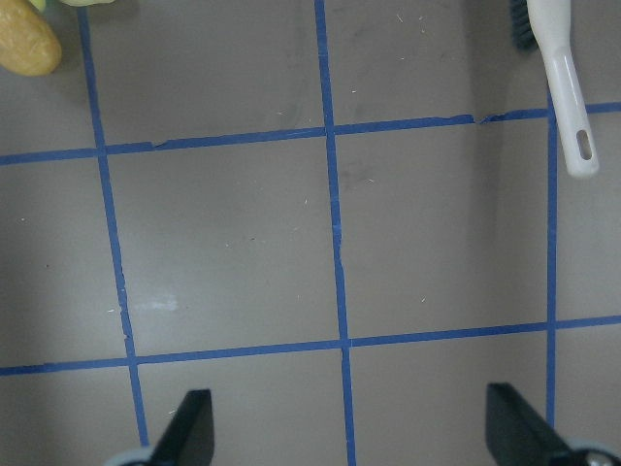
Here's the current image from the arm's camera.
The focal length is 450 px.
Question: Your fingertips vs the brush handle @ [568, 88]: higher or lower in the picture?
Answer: Lower

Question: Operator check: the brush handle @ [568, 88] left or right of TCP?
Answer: Right

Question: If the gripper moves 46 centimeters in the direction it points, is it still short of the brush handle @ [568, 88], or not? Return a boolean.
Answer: False

